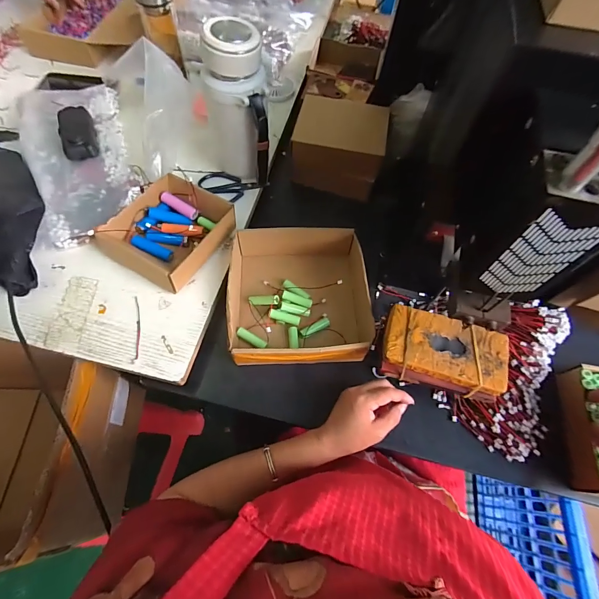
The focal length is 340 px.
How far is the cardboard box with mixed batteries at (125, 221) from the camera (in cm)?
53.3
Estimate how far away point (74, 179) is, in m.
0.547
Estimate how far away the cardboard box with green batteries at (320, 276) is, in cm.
52.6
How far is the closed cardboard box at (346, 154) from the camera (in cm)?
63.9
